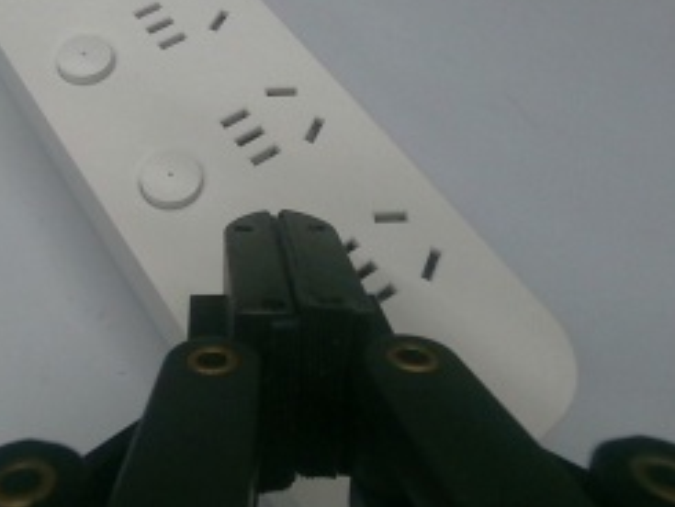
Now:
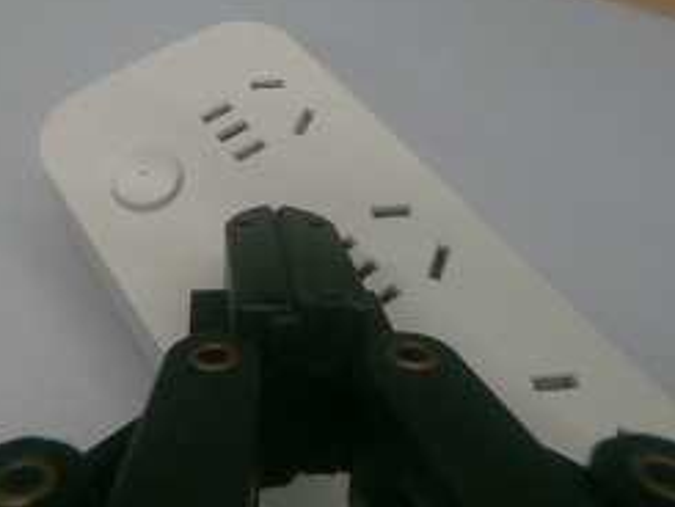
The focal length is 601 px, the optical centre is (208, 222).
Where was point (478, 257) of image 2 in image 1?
[248, 18]
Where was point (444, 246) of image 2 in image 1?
[225, 11]
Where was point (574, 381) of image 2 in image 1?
[296, 92]
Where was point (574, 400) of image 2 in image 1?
[292, 101]
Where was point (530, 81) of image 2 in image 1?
out of view
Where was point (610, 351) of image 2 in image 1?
[325, 75]
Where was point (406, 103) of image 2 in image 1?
out of view
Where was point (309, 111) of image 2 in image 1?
out of view
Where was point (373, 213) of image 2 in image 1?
out of view
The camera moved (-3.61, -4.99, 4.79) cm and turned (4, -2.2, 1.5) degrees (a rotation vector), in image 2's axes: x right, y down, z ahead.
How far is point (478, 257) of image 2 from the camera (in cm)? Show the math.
In image 1: (248, 18)
Lens distortion: small
Without the rotation = (248, 18) rotated by (-4, 2.2, -1.5) degrees = (265, 62)
Parallax in x = 265 - 478 = -213 px
Pixels from centre = 265 - 208 = 57 px
Depth = (focal length · move right - pixels from centre · move ahead) / parallax = (601 · (-3.61) - 57 · 4.79) / (-213) = (-2169.61 - 273.03) / (-213) = -2442.64 / (-213) = 11.5 cm
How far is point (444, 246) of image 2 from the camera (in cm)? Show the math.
In image 1: (225, 11)
Lens distortion: small
Without the rotation = (225, 11) rotated by (-4, 2.2, -1.5) degrees = (243, 56)
Parallax in x = 243 - 444 = -201 px
Pixels from centre = 243 - 208 = 35 px
Depth = (focal length · move right - pixels from centre · move ahead) / parallax = (601 · (-3.61) - 35 · 4.79) / (-201) = (-2169.61 - 167.65) / (-201) = -2337.26 / (-201) = 11.6 cm
